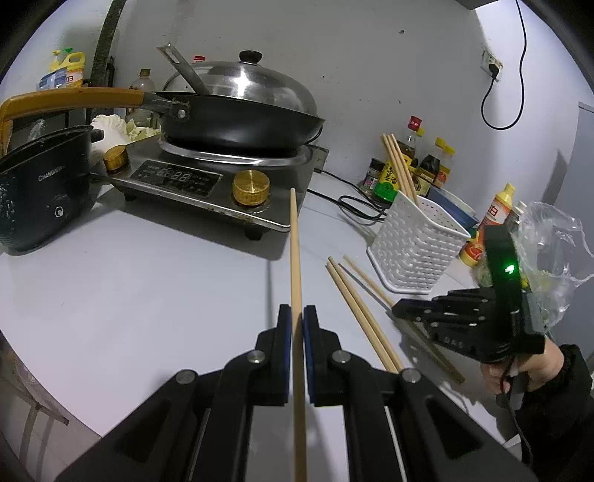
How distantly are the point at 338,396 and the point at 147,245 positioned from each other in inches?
10.68

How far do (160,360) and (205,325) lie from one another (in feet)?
0.179

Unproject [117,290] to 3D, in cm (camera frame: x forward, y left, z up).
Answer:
(18.0, 18.1, -3.9)

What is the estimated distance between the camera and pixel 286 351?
0.286 feet

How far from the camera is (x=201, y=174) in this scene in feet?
0.840

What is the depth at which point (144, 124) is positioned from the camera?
0.474 meters

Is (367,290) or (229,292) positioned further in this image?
(367,290)

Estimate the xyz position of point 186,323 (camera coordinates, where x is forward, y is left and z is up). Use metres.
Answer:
(0.184, 0.097, -0.064)

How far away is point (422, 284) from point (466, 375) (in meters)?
0.152

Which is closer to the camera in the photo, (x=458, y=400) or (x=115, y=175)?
(x=458, y=400)

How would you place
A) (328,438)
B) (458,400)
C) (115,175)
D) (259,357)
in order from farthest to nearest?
(115,175)
(458,400)
(328,438)
(259,357)

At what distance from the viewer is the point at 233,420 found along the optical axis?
0.048 m

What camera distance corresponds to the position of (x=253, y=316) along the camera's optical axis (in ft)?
0.694

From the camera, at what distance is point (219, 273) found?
0.796ft

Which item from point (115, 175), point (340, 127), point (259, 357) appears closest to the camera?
point (259, 357)

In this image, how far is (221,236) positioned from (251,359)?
24.0 centimetres

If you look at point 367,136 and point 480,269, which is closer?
point 480,269

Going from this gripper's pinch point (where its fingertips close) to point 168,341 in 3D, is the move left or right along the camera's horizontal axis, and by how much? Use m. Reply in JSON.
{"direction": "left", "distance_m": 0.107}

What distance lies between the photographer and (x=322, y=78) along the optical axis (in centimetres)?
49.5

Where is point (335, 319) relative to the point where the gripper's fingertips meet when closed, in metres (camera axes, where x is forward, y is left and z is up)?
(0.105, -0.044, -0.037)

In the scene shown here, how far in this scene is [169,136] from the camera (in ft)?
0.968

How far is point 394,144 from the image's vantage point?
0.291 metres

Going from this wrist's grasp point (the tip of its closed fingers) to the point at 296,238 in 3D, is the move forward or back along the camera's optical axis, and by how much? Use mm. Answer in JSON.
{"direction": "forward", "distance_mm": 42}

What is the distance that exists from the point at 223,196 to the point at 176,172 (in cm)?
8.4

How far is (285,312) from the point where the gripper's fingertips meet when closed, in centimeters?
1.4

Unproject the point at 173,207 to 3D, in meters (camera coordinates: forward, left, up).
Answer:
(0.318, 0.190, 0.071)

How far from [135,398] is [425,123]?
821 millimetres
